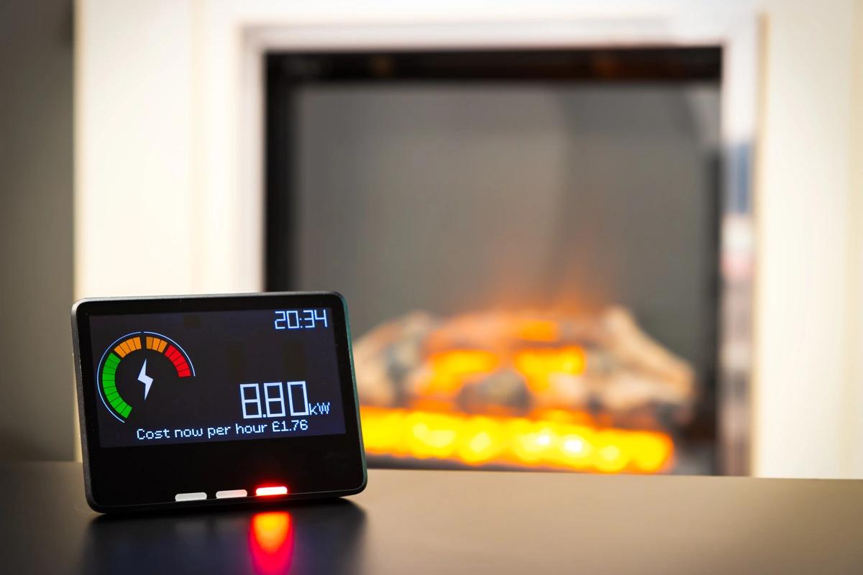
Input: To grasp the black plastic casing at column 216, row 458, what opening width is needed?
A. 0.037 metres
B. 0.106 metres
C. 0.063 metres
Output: B
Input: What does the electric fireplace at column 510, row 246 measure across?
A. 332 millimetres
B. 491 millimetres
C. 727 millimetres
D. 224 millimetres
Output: B
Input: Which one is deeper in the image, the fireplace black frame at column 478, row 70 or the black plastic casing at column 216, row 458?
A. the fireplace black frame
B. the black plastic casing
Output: A
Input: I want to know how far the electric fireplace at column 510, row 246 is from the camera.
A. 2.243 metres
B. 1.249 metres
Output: B
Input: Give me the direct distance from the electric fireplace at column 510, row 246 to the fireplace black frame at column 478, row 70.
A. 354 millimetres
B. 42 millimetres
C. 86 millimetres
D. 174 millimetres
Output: D
